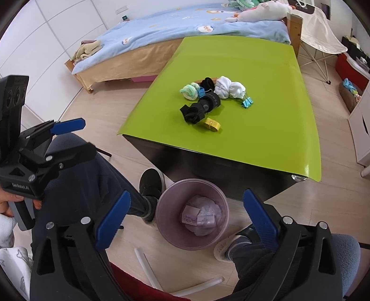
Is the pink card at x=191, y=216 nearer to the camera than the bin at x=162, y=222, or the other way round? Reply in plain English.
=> Comparing the bin at x=162, y=222 with the pink card at x=191, y=216, the nearer to the camera is the bin.
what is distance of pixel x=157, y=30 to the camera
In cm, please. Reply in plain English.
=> Looking through the camera, pixel x=157, y=30 is about 61.9 centimetres away.
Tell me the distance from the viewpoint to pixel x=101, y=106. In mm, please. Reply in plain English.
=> Seen from the camera, pixel x=101, y=106 lies at a depth of 1163 millimetres.
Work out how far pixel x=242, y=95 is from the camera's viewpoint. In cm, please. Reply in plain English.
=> In camera coordinates, pixel x=242, y=95 has a depth of 26.6 centimetres.
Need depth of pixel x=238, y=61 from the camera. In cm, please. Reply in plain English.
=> From the lens, pixel x=238, y=61 is about 36.1 centimetres away.
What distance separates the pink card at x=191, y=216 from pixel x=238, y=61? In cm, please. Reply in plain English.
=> The pink card at x=191, y=216 and pixel x=238, y=61 sit about 56.1 centimetres from each other.
